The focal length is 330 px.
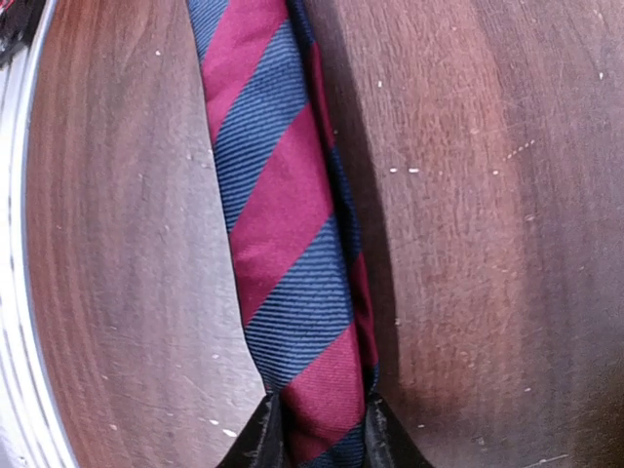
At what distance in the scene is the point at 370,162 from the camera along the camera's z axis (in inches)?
3.68

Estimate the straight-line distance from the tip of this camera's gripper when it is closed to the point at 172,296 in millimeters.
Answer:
64

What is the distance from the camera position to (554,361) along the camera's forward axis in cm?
8.0

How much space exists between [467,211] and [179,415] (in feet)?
0.417

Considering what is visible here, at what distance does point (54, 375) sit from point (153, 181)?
0.130m

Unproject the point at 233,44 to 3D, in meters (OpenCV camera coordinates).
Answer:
(-0.024, -0.054, 0.083)

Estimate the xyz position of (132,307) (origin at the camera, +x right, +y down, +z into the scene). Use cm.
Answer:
(-7.2, 3.0, 11.4)

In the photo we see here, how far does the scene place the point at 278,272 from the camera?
0.273 feet

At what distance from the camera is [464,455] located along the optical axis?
8.6 cm

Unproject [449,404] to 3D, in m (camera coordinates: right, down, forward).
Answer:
(0.041, 0.054, 0.088)

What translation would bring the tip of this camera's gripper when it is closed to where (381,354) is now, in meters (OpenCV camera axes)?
(0.018, -0.018, 0.001)

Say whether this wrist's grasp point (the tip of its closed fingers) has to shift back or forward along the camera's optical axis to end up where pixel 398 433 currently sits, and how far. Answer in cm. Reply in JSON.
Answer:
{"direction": "back", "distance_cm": 2.4}

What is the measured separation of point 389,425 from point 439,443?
36 mm

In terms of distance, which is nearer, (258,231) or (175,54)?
(258,231)

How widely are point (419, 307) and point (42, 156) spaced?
189 mm

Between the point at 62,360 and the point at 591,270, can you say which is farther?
the point at 62,360

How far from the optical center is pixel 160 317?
110 millimetres

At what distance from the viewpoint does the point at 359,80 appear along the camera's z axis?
0.309 ft

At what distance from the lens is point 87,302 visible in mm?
120

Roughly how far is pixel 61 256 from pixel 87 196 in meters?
0.035

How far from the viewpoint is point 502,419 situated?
0.084 m

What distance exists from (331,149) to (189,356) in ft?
0.282

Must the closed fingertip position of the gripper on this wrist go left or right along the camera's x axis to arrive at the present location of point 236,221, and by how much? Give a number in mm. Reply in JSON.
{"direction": "left", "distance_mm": 23}

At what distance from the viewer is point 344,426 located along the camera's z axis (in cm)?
7.8

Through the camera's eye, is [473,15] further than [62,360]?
No
